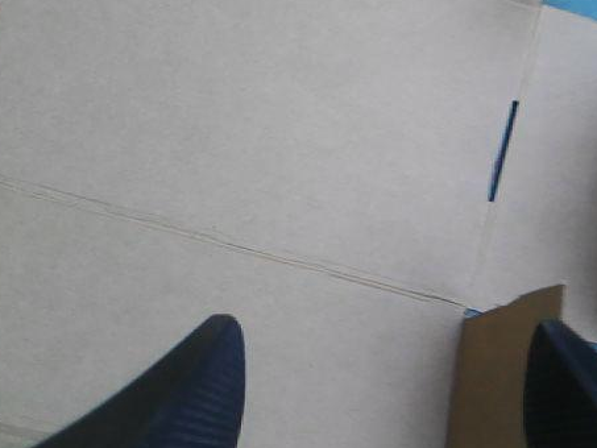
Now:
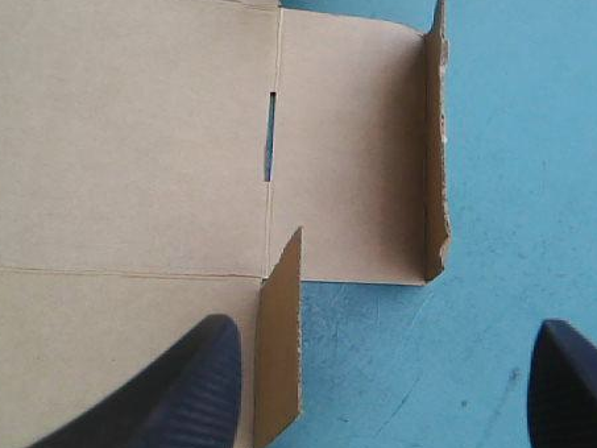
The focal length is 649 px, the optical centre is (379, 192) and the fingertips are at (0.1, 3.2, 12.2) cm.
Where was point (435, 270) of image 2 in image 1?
out of view
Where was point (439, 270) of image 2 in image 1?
out of view
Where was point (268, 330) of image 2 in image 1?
[481, 378]
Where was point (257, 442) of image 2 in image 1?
out of view
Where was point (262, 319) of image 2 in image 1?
[467, 357]
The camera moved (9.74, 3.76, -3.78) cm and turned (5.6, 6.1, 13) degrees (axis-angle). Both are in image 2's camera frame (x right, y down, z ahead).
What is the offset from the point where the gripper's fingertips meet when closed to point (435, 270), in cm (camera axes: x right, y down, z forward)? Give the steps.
Match in image 1: out of view, so can't triangulate
Estimated depth ≈ 38.9 cm
Right of the camera = (x - centre x) * depth / focal length = (435 - 379) * 38.9 / 649 = 3.4 cm
Down from the camera = (y - centre y) * depth / focal length = (270 - 192) * 38.9 / 649 = 4.7 cm
From the fingertips = (right, down, depth) - fingertips = (3.4, 4.7, 38.9) - (0.1, 3.2, 12.2) = (3.3, 1.5, 26.7) cm
Between the fingers? no
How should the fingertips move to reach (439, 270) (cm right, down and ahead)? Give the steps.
Match in image 1: out of view, so can't triangulate
Estimated depth ≈ 37.9 cm
Right of the camera = (x - centre x) * depth / focal length = (439 - 379) * 37.9 / 649 = 3.5 cm
Down from the camera = (y - centre y) * depth / focal length = (270 - 192) * 37.9 / 649 = 4.6 cm
From the fingertips = (right, down, depth) - fingertips = (3.5, 4.6, 37.9) - (0.1, 3.2, 12.2) = (3.4, 1.4, 25.7) cm
Between the fingers? no
